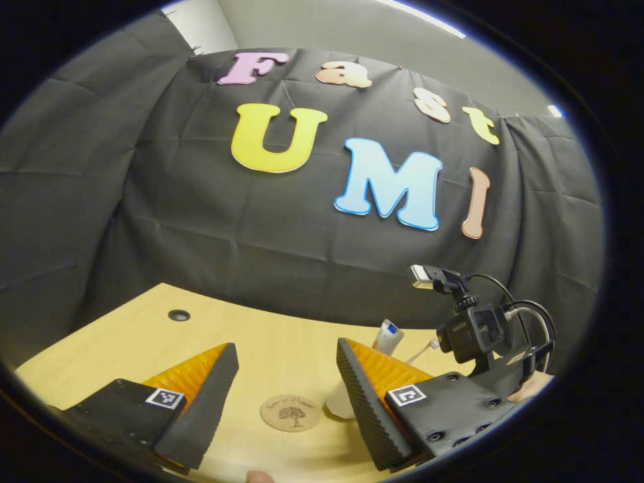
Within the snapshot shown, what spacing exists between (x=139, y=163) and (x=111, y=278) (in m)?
0.642

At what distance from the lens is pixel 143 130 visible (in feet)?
2.055

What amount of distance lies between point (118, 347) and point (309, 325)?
1.746ft

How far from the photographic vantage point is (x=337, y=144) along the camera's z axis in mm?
777

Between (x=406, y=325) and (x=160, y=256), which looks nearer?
(x=160, y=256)

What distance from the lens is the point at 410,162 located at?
755 millimetres

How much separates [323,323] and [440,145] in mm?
943

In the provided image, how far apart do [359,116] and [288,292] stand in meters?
0.872

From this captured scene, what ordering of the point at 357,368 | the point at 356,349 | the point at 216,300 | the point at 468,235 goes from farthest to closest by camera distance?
the point at 468,235, the point at 216,300, the point at 356,349, the point at 357,368

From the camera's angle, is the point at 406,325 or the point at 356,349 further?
the point at 406,325

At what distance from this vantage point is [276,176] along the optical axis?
74.8 cm

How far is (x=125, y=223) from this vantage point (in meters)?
0.643

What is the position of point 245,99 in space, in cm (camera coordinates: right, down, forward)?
(-30.5, -73.9, 72.9)

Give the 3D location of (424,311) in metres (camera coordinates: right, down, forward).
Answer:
(0.443, 0.321, 0.785)

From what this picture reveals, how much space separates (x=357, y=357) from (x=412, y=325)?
82.5 centimetres

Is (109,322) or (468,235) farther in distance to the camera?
(468,235)

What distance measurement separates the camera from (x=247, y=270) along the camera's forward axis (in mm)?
723

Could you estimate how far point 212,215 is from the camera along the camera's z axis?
71.1 centimetres

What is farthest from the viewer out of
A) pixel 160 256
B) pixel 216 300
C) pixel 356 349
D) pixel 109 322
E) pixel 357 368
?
pixel 160 256

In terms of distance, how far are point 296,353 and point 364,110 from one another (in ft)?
3.431

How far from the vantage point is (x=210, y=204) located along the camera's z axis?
2.330 ft

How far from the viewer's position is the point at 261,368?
33.9 centimetres

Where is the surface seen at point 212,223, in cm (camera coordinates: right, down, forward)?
(-39.6, -8.0, 71.1)
